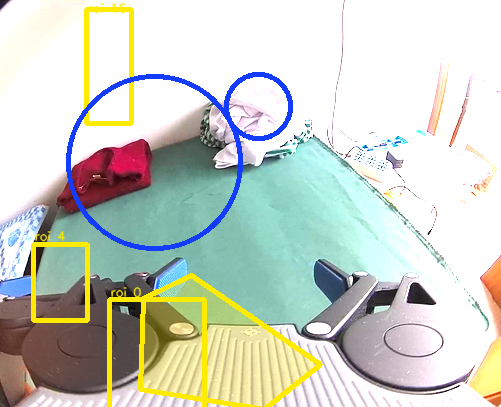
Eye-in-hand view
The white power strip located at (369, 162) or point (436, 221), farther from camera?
The white power strip located at (369, 162).
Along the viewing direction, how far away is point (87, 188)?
Roughly 464 mm.
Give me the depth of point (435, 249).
Roughly 301 mm.
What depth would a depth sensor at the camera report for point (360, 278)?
Roughly 86 mm.
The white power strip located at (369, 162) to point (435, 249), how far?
Roughly 410 mm.
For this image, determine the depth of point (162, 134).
Roughly 632 mm.
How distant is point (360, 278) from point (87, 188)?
Roughly 592 mm.
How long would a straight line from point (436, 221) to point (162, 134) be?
Roughly 860 mm.
